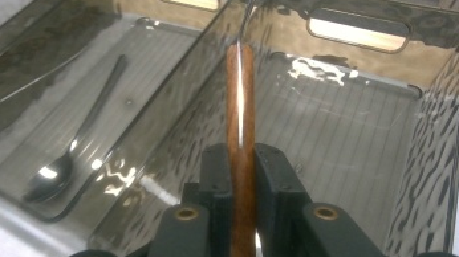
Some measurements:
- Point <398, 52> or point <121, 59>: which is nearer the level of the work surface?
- Point <121, 59>.
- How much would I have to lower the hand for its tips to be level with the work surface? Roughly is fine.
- About 12 centimetres.
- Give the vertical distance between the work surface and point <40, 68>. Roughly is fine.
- About 4 centimetres.
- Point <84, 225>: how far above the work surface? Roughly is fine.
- About 5 centimetres.
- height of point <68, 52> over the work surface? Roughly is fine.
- About 3 centimetres.
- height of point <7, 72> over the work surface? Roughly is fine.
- About 6 centimetres.
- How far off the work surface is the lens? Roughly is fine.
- About 22 centimetres.
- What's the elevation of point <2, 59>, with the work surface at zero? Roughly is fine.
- About 7 centimetres.
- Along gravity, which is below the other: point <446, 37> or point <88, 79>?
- Point <88, 79>.
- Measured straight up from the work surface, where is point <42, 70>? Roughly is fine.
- About 4 centimetres.
